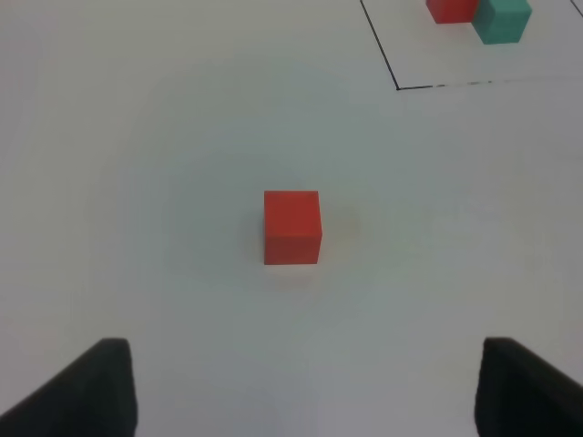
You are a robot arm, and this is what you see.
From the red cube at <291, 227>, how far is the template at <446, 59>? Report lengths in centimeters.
26.2 cm
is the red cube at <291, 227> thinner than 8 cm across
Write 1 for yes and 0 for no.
1
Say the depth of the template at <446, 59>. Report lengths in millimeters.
515 mm
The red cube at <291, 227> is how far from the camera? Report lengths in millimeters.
356 mm
